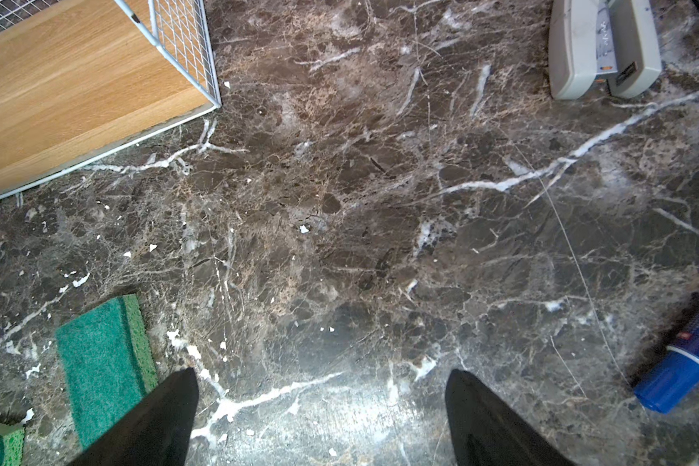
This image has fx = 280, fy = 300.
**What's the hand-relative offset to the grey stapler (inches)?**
7.6 inches right, 4.2 inches up and 6.4 inches forward in the gripper frame.

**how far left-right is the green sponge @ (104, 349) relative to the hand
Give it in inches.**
About 7.4 inches left, I think.

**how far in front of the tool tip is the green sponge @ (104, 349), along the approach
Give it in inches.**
Roughly 4.2 inches.

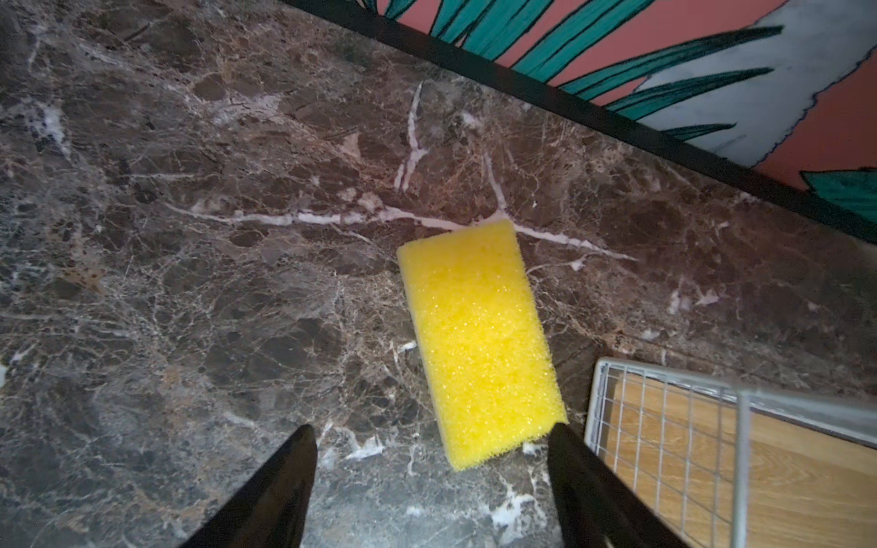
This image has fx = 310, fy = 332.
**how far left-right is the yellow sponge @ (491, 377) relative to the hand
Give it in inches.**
About 1.3 inches right, I think.

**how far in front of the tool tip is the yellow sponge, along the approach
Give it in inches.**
Roughly 2.4 inches.

